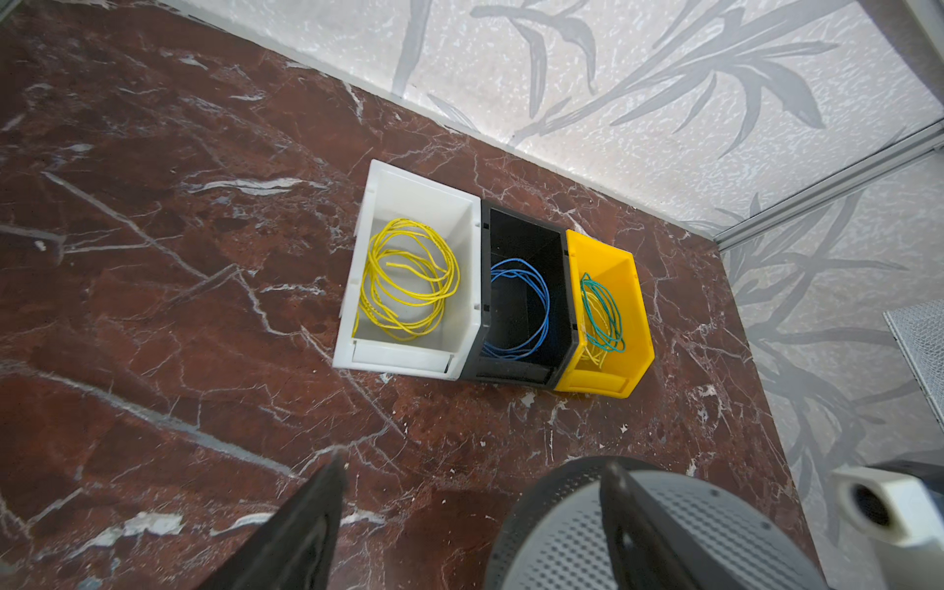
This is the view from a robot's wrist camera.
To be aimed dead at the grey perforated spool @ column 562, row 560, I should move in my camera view down.
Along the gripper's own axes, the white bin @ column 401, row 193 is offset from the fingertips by 68 mm to the left, 20 mm up and 293 mm forward.
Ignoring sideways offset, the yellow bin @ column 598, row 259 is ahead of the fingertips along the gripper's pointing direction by 370 mm.
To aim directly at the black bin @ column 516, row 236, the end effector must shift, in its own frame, down.
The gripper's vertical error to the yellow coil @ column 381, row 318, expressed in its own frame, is 89 mm down.
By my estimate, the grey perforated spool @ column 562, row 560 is 185 mm from the camera.
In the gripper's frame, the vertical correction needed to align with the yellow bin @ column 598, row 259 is 79 mm down.
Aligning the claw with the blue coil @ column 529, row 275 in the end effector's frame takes 80 mm to the right and 81 mm down.
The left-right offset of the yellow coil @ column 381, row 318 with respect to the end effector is 89 mm to the left.
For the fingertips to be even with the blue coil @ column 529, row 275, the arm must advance 323 mm.
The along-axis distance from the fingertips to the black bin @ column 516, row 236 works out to 343 mm.
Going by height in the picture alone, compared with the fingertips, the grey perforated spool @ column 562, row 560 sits lower.
